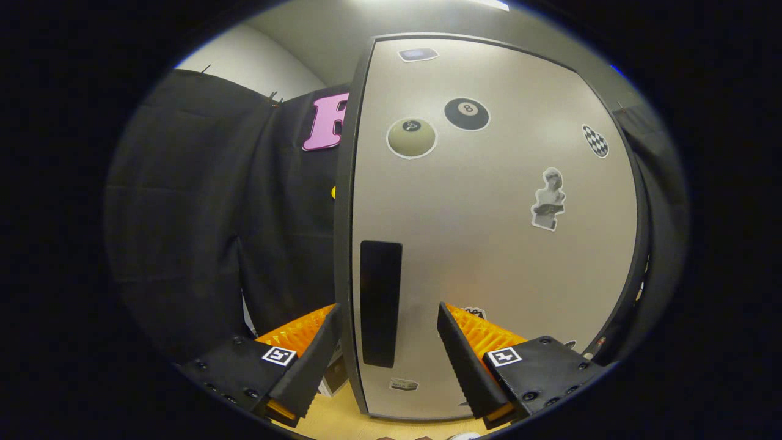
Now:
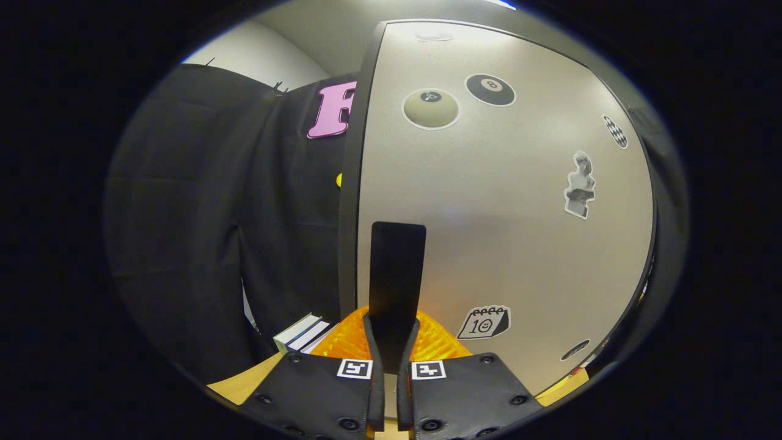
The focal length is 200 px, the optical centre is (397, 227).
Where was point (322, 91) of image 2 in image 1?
[316, 103]
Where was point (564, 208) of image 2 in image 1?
[531, 223]
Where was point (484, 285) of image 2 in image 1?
[460, 290]
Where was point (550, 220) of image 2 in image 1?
[521, 233]
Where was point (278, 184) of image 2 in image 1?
[276, 195]
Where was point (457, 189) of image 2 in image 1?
[434, 209]
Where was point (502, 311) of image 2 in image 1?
[477, 313]
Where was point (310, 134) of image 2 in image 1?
[305, 147]
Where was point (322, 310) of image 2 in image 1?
hidden
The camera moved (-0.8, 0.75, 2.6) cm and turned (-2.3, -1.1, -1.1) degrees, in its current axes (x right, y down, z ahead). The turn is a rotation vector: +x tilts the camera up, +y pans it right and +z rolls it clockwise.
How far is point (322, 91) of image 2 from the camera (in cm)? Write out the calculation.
In image 1: (316, 103)
Lens distortion: too large to triangulate
Estimated depth ≈ 64.4 cm
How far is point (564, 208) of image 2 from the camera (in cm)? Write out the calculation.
In image 1: (531, 223)
Lens distortion: too large to triangulate
Estimated depth ≈ 11.5 cm
